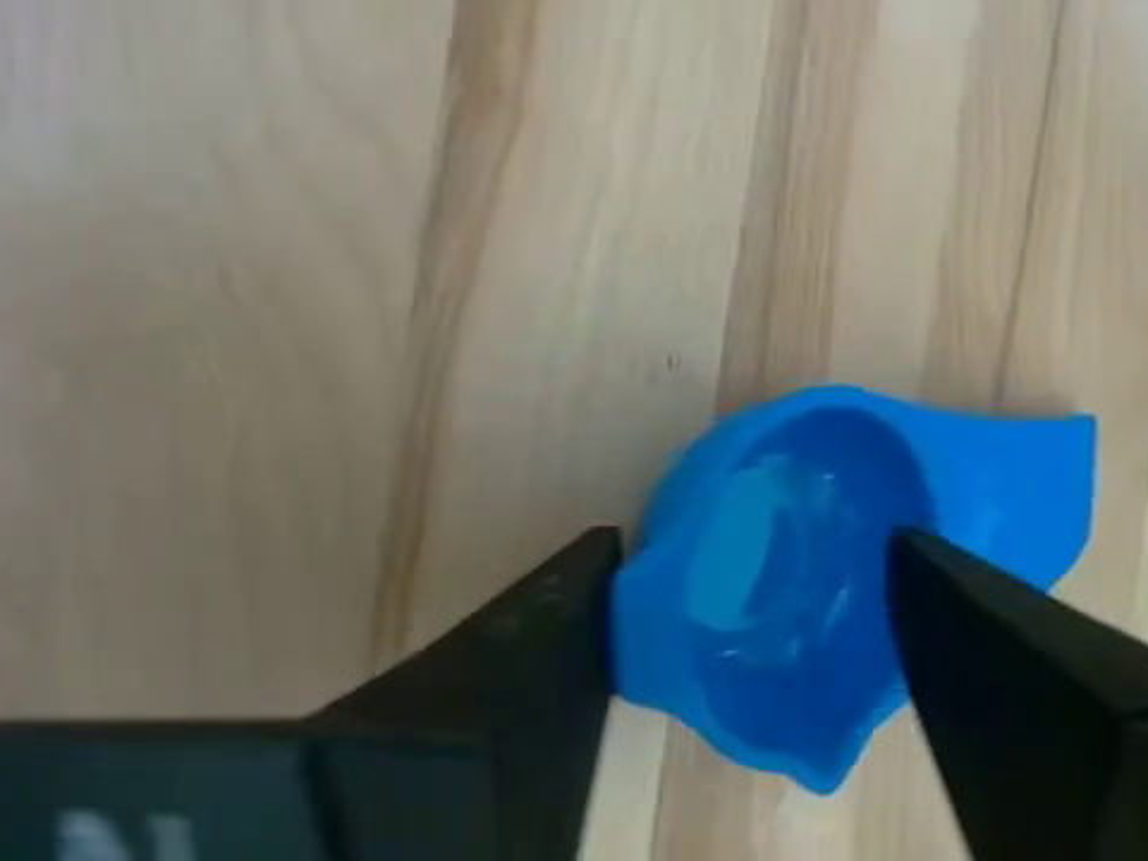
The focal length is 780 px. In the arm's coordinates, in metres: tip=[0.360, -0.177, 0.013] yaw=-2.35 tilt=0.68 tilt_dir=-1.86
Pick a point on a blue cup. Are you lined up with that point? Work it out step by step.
Blue cup: at (790, 587)
Going straight down, the gripper lands at: (741, 567)
Gap right in the picture ≈ 0.008 m
Gap up in the picture ≈ -0.004 m
Picture right, in the arm's axes = (cos(yaw), sin(yaw)) = (cos(-2.35), sin(-2.35)) = (-0.703, -0.711)
Picture up, in the arm's axes = (-sin(yaw), cos(yaw)) = (0.711, -0.703)
Move = gap right · picture right + gap up · picture up = 0.008 · (-0.703, -0.711) + (-0.004) · (0.711, -0.703) = (-0.008, -0.003) m
Goal = tip + move = (0.360, -0.177) + (-0.008, -0.003) = (0.352, -0.180) m
Distance to move = √((-0.008)² + (-0.003)²) = 0.009 m
Lined up (within 0.02 m)? 0.009 < 0.02, so yes
